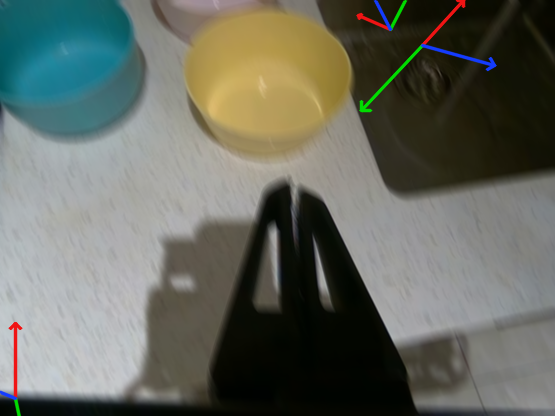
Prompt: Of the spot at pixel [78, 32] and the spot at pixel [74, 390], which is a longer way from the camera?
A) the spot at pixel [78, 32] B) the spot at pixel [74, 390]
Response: A

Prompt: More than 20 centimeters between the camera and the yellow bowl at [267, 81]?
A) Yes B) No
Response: A

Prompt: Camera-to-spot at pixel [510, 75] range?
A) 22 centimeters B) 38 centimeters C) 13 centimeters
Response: B

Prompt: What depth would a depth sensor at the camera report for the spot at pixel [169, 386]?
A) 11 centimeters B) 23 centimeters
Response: B

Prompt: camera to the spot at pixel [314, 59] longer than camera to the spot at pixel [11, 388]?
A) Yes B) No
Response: A

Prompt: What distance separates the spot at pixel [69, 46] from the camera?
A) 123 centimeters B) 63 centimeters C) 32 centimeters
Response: C

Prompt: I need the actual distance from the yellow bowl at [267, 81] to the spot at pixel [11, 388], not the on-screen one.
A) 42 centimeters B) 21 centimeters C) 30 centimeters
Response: C

